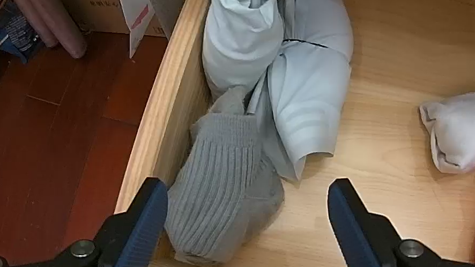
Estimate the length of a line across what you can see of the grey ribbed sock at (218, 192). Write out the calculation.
Actual span ≈ 7.5 cm
Edge pixels: (193, 126), (239, 248)
Span in the image = √((239 − 193)² + (248 − 126)²) = 130 px
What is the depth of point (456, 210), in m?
0.204
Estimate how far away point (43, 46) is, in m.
0.676
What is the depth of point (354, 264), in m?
0.083
